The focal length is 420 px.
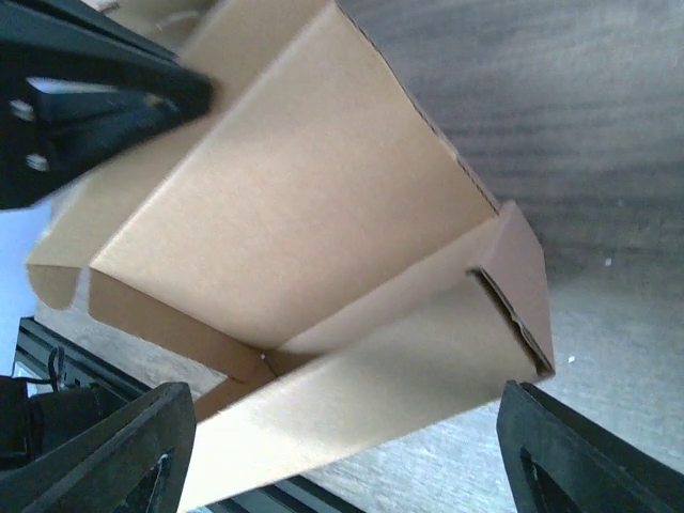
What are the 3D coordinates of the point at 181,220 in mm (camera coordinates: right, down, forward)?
(-83, -19, 216)

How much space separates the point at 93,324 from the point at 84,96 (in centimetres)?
41.6

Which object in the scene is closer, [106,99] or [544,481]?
[544,481]

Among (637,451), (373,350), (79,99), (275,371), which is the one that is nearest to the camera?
(637,451)

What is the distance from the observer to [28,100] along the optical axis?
0.122 metres

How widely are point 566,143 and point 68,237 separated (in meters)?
0.256

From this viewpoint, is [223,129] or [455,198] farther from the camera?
[455,198]

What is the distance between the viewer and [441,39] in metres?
0.256

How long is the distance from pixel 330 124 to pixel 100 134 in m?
0.091

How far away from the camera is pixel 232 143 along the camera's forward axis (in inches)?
7.41

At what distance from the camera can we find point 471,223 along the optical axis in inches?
8.77

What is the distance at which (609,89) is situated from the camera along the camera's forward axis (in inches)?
7.86

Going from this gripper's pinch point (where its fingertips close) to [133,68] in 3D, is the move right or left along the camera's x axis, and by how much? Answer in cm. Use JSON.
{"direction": "left", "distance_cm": 6.9}

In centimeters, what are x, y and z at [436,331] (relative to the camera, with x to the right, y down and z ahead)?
(2.5, 1.9, 10.8)

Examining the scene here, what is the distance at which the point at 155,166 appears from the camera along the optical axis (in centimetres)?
18.9

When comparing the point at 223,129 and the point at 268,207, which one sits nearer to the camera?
the point at 223,129

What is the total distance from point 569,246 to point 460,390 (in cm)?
12.5

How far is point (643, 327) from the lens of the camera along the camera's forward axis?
0.183 m

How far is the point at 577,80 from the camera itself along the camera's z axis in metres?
0.208

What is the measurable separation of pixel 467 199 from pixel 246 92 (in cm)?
11.8

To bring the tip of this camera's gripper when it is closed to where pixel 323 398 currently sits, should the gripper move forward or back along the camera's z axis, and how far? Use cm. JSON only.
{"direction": "forward", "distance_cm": 3.5}

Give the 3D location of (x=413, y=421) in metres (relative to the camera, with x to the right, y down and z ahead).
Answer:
(0.022, 0.051, 0.128)

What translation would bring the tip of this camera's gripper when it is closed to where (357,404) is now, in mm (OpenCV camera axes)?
(4, 11, 33)

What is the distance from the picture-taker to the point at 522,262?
0.467 ft

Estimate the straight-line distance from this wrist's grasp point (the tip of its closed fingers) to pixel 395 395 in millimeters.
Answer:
32

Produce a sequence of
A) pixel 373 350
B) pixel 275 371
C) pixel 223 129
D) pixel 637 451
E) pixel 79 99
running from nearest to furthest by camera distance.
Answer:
pixel 637 451 < pixel 373 350 < pixel 79 99 < pixel 223 129 < pixel 275 371

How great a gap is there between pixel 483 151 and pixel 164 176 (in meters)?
0.170
